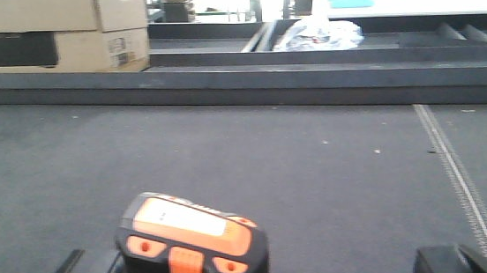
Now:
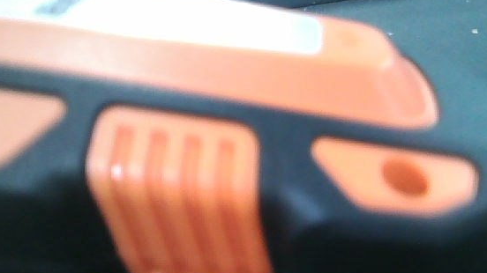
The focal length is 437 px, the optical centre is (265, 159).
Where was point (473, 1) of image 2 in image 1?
[387, 124]
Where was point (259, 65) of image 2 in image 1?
[202, 238]
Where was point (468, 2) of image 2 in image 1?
[384, 124]
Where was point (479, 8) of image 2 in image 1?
[388, 131]
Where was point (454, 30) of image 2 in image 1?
[365, 147]
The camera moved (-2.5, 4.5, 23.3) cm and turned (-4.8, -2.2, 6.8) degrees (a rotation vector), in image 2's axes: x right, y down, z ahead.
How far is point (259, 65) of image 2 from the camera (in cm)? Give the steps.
Match in image 1: (202, 238)
Lens distortion: small
Without the rotation = (202, 238) rotated by (4.8, 2.2, -6.8) degrees = (227, 206)
Disparity in y = 206 − 65 = 141 px
Pixels from centre = 206 − 159 = 47 px
Depth = (focal length × move down − pixels from centre × move ahead) / disparity = (437 × 4.5 − 47 × 23.3) / 141 = (1966.5 − 1095.1) / 141 = 871.4 / 141 = 6.2 cm
